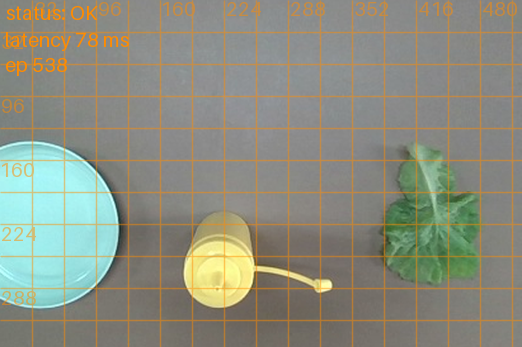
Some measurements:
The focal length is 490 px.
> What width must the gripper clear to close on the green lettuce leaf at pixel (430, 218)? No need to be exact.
11 centimeters
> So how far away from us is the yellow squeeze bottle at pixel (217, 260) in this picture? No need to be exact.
42 centimeters
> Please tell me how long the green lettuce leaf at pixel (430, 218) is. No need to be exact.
16 centimeters
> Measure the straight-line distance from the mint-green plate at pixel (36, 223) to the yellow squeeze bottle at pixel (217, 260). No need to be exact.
28 centimeters
